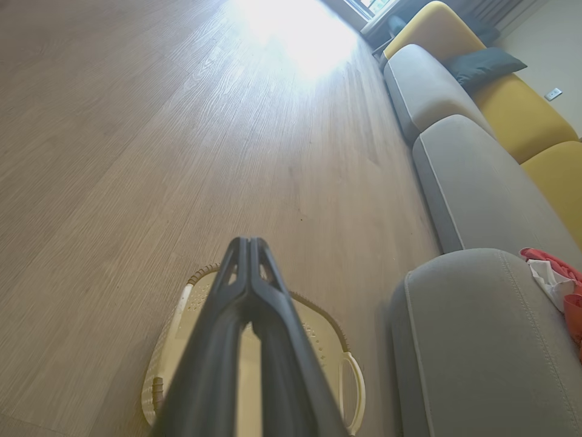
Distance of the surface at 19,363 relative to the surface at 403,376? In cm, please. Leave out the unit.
71.3
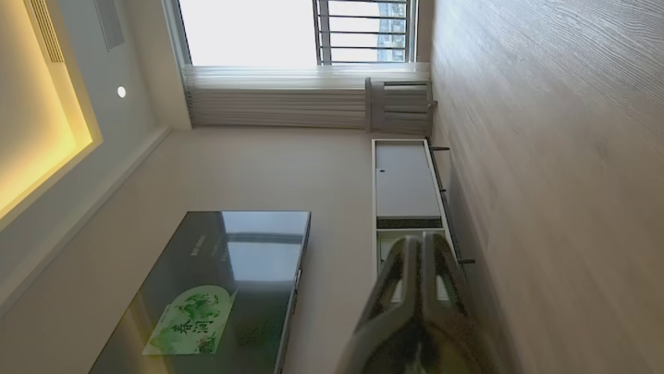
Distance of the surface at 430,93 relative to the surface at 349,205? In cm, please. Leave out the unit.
117.2
